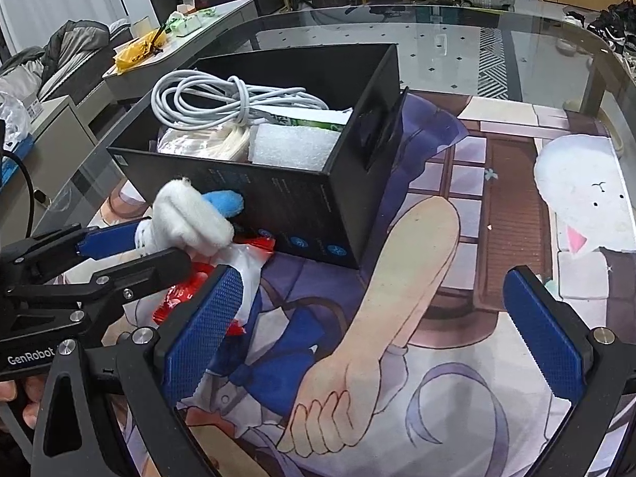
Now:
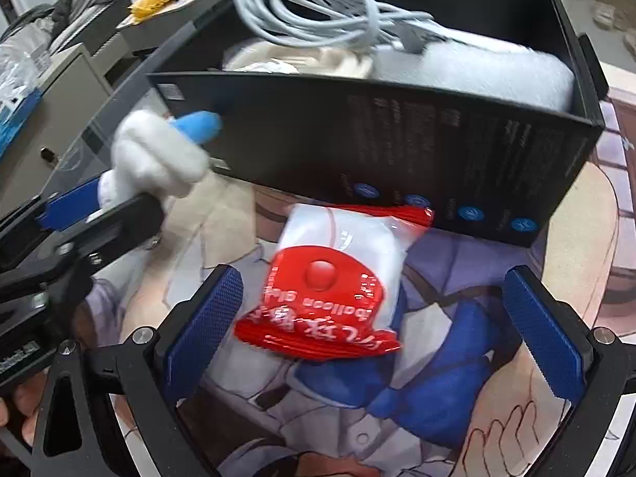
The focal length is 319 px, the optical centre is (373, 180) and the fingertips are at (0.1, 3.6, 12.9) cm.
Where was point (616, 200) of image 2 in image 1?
[459, 228]
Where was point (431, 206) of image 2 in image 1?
[274, 237]
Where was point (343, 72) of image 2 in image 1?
[226, 143]
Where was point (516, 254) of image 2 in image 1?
[346, 274]
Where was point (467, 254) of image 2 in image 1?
[307, 273]
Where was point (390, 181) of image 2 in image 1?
[245, 220]
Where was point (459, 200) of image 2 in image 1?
[286, 233]
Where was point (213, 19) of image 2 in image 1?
[146, 107]
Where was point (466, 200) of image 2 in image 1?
[290, 233]
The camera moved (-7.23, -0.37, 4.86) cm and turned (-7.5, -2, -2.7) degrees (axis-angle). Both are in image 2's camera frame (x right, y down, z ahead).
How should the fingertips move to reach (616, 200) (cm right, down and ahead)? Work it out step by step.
Same point in image 1: (459, 228)
Lens distortion: too large to triangulate
Depth ≈ 13.1 cm
Right of the camera ≈ 12.7 cm
Down from the camera ≈ 1.1 cm
From the fingertips = (right, down, depth) - fingertips = (12.7, 1.1, 13.1) - (0.1, 3.6, 12.9) = (12.6, -2.5, 0.2) cm
Between the fingers? no
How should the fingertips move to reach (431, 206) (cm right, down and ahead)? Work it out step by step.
Same point in image 1: (274, 237)
Lens distortion: small
With the camera's turn undone = (274, 237) rotated by (7.5, 2, 2.7) degrees = (286, 190)
Shift in x = 286 - 431 = -145 px
Pixels from centre = 286 - 373 = -87 px
Depth = (focal length × move right - pixels from centre × move ahead) / shift = (319 × (-7.23) - (-87) × 4.86) / (-145) = (-2306.37 - (-422.82)) / (-145) = -1883.55 / (-145) = 13.0 cm
Right of the camera = (x - centre x) × depth / focal length = (431 - 373) × 13.0 / 319 = 2.4 cm
Down from the camera = (y - centre y) × depth / focal length = (206 - 180) × 13.0 / 319 = 1.1 cm
From the fingertips = (right, down, depth) - fingertips = (2.4, 1.1, 13.0) - (0.1, 3.6, 12.9) = (2.3, -2.5, 0.1) cm
Between the fingers? no
